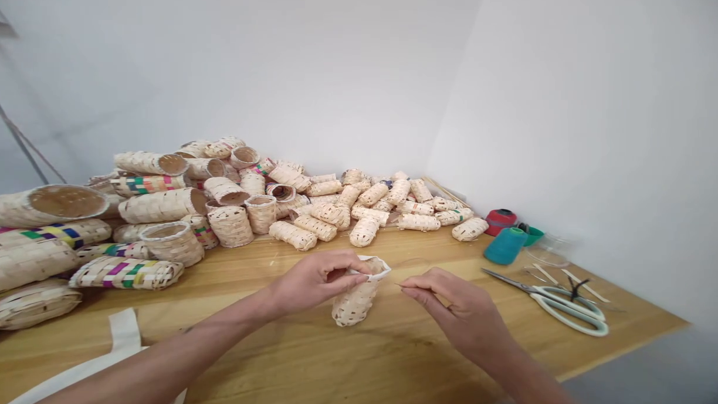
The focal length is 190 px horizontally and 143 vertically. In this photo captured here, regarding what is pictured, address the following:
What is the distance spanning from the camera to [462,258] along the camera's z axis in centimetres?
42.5

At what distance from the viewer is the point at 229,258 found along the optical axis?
1.247ft

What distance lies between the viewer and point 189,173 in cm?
44.0

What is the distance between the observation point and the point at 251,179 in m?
0.497

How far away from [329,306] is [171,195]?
41.6 cm

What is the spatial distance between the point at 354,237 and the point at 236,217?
25.4cm

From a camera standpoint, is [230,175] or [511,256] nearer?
[511,256]

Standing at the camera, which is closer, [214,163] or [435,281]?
[435,281]

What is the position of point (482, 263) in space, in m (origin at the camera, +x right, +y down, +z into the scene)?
(0.274, 0.181, 0.416)

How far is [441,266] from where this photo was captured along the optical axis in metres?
0.397

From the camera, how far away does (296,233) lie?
411 millimetres

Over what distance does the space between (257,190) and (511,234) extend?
0.600 m

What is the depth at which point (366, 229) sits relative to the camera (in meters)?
0.443

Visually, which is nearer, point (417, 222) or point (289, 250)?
point (289, 250)

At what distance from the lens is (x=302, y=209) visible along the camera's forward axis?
0.512 metres

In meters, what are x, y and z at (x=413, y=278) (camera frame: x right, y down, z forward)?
(0.061, 0.114, 0.210)

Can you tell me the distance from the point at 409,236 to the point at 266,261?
0.351 metres

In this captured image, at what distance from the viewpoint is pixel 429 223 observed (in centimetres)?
50.6

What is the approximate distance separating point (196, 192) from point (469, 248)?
66.4 cm

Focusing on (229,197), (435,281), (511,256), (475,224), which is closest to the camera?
(435,281)

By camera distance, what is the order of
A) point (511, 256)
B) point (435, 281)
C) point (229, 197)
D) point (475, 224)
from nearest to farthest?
point (435, 281)
point (511, 256)
point (229, 197)
point (475, 224)

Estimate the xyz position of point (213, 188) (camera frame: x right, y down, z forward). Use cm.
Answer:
(-32.1, -4.0, 40.9)

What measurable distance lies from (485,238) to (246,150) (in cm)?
76.2
